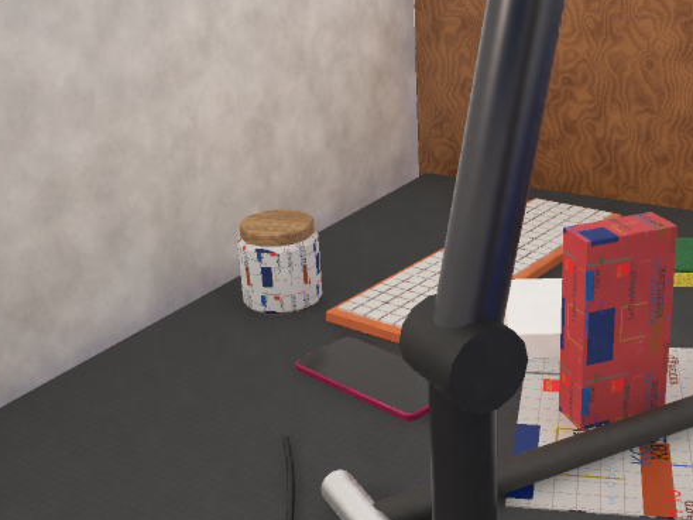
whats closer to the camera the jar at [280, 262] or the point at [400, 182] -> The jar at [280, 262]
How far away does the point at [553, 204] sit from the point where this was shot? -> 135.8 cm
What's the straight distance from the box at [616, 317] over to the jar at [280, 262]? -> 39.1 cm
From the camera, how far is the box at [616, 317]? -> 83.6 cm
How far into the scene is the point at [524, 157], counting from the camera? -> 54.6 cm
